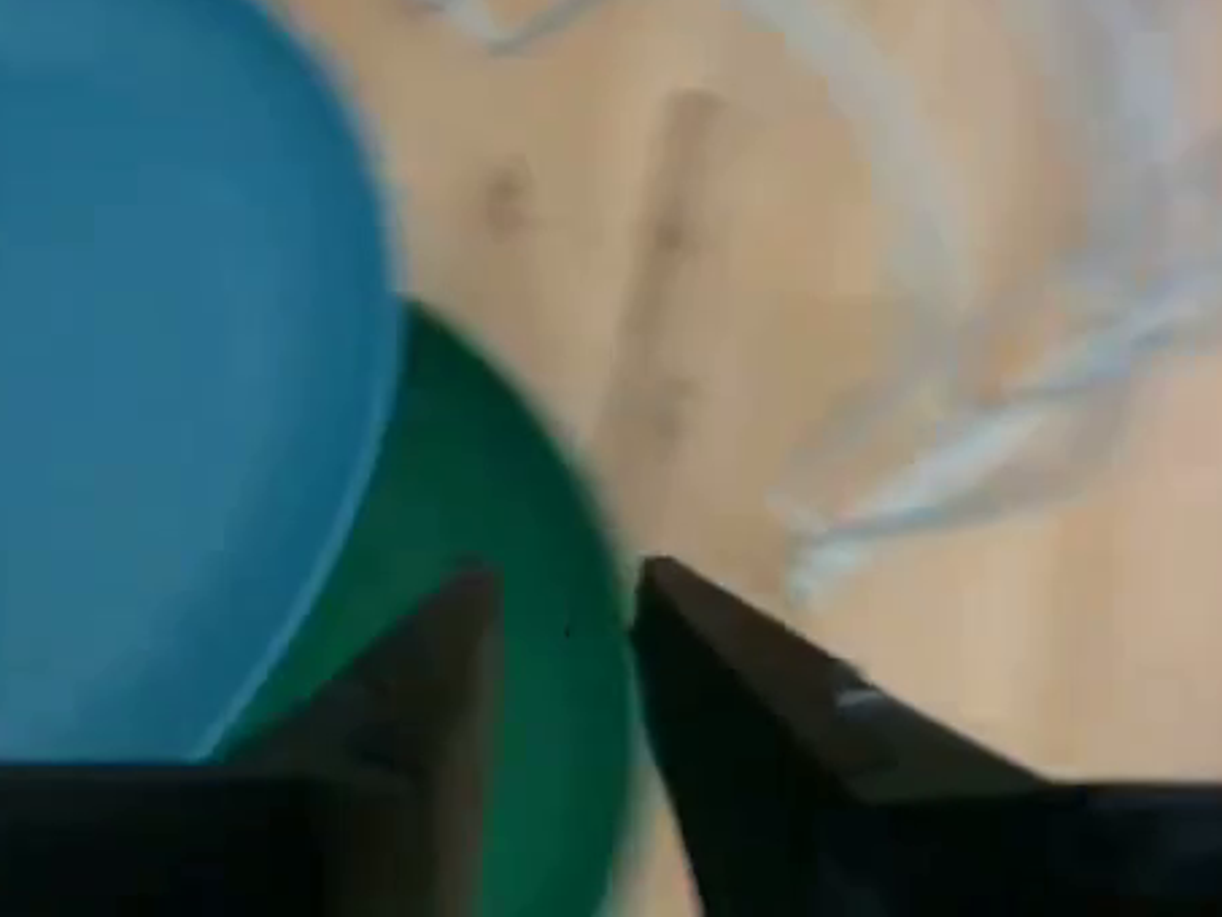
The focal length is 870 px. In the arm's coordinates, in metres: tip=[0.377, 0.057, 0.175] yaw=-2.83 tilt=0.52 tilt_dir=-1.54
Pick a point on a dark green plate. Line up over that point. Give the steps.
Dark green plate: pixel (478, 497)
Where the gripper would land: (439, 566)
Offset right in the picture: about 0.012 m
Offset up in the picture: about 0.022 m
Picture right, in the arm's axes = (cos(yaw), sin(yaw)) = (cos(-2.83), sin(-2.83)) = (-0.952, -0.307)
Picture up, in the arm's axes = (-sin(yaw), cos(yaw)) = (0.307, -0.952)
Move = offset right * picture right + offset up * picture up = 0.012 * (-0.952, -0.307) + 0.022 * (0.307, -0.952) = (-0.005, -0.025) m
New position = tip + move = (0.377, 0.057) + (-0.005, -0.025) = (0.372, 0.032) m
Distance to move = sqrt((-0.005)^2 + (-0.025)^2) = 0.025 m
Lined up before the move (within 0.02 m)? 0.025 >= 0.02, so no
